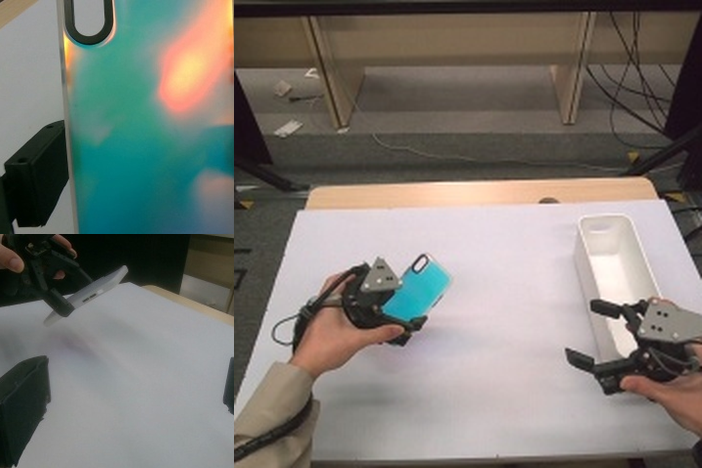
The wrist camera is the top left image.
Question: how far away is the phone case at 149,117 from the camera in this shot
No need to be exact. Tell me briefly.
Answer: The z-distance from the camera to the phone case at 149,117 is 0.08 m.

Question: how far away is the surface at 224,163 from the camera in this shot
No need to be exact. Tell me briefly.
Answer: The z-distance from the camera to the surface at 224,163 is 0.08 m.

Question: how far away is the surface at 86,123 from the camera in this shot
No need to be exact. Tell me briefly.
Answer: The z-distance from the camera to the surface at 86,123 is 0.08 m.

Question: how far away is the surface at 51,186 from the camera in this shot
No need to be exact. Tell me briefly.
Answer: The z-distance from the camera to the surface at 51,186 is 0.08 m.

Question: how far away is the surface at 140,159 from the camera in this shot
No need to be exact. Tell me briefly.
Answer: The z-distance from the camera to the surface at 140,159 is 0.08 m.

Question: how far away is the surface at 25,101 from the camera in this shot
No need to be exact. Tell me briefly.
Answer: The z-distance from the camera to the surface at 25,101 is 0.24 m.

